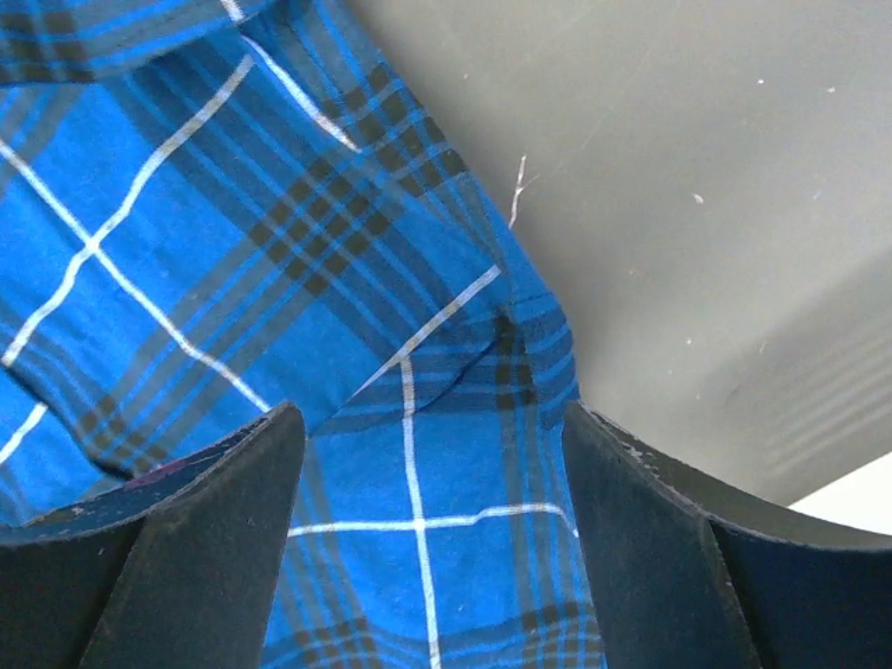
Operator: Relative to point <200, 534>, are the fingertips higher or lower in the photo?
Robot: higher
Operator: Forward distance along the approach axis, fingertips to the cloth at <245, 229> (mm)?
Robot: about 67 millimetres
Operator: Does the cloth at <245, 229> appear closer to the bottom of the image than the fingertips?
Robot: no
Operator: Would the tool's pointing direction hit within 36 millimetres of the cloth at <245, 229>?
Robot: no
